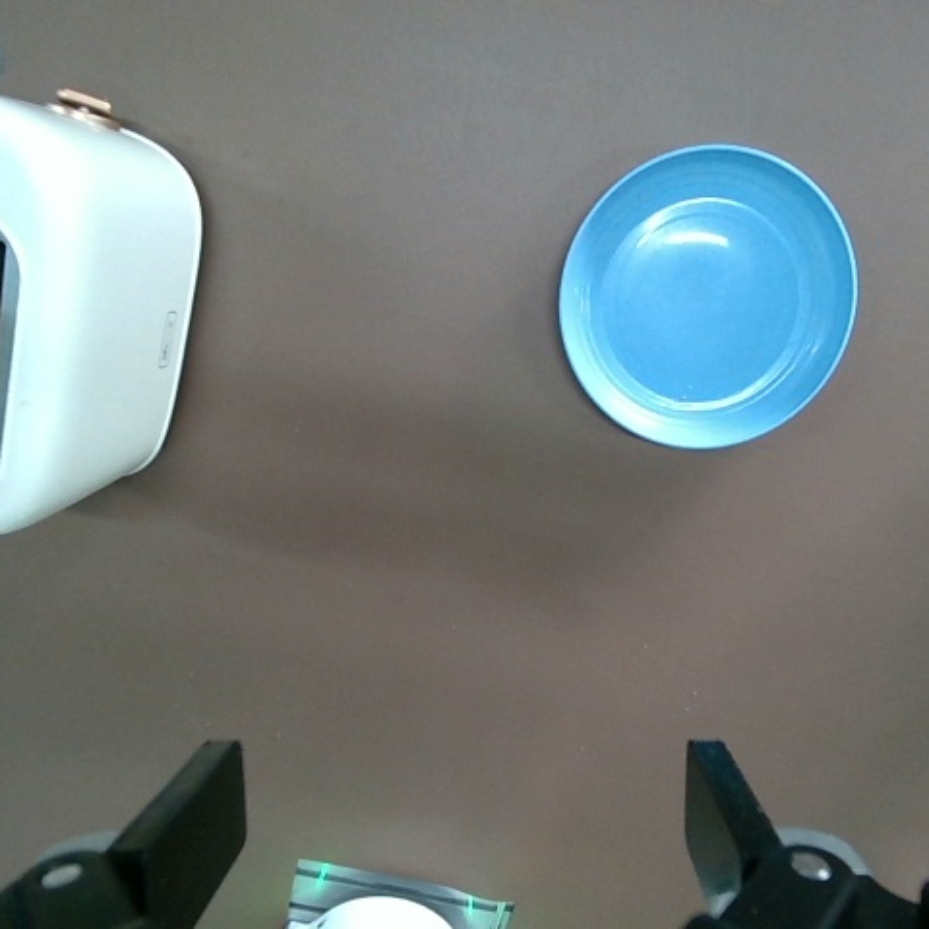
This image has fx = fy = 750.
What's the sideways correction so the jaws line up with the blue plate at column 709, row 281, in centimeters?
Maybe 14.2 cm to the right.

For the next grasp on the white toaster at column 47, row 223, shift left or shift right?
The white toaster at column 47, row 223? left.

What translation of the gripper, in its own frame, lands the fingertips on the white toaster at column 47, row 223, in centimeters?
Move the gripper 21.2 cm to the left, 16.3 cm up and 20.2 cm forward.

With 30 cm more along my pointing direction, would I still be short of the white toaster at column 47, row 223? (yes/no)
no

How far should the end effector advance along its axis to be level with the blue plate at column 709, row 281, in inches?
That'd be 14.4 in.

